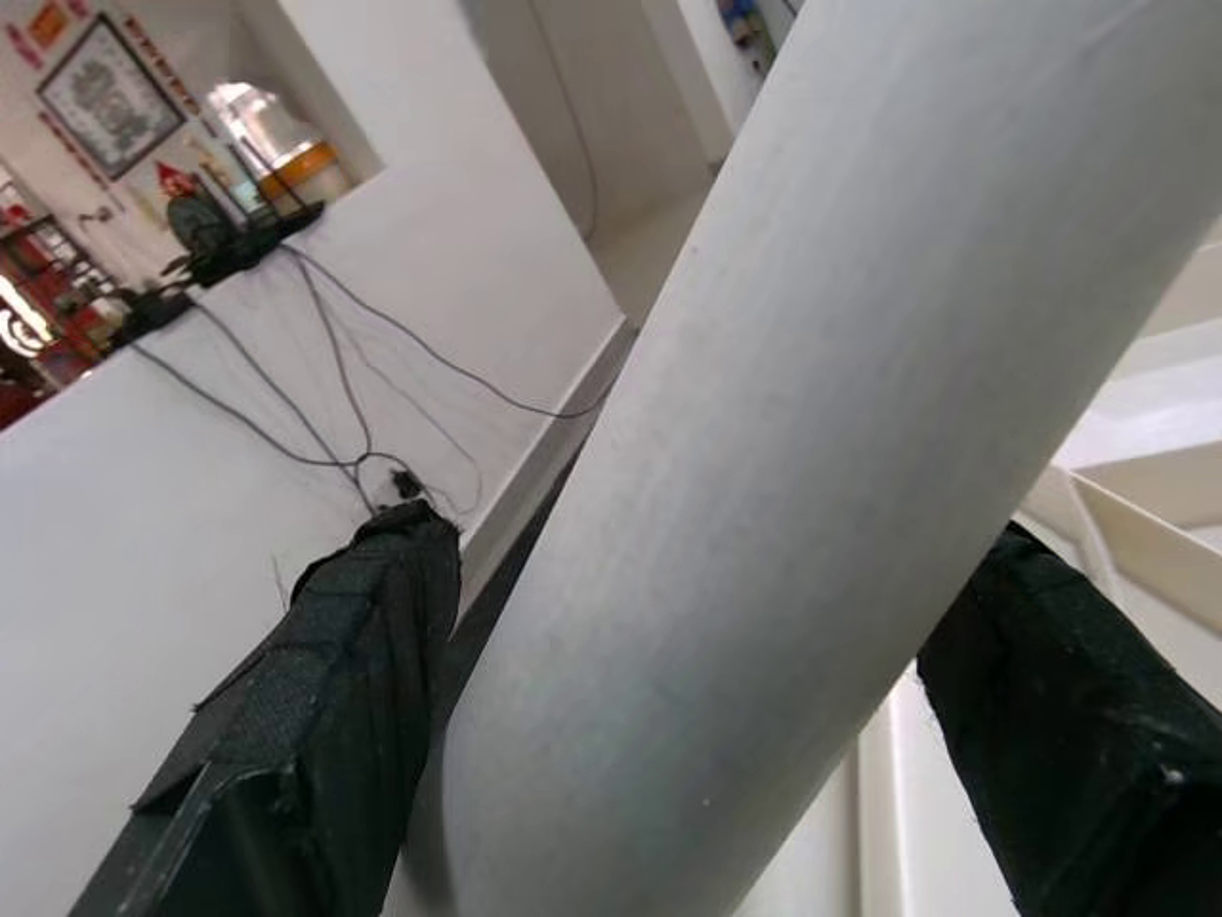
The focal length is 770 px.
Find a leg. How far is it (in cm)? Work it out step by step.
Pixel: (766, 478)
Edge pixels: (630, 354), (996, 536)
Size in the image = sqrt((996 - 630)^2 + (536 - 354)^2) = 409 px
Real size ≈ 3.6 cm
Depth = focal length * real size / size in the image = 770 * 3.6 / 409 = 6.8 cm
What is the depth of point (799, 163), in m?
0.06
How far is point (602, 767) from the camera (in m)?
0.07
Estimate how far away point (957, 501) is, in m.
0.06
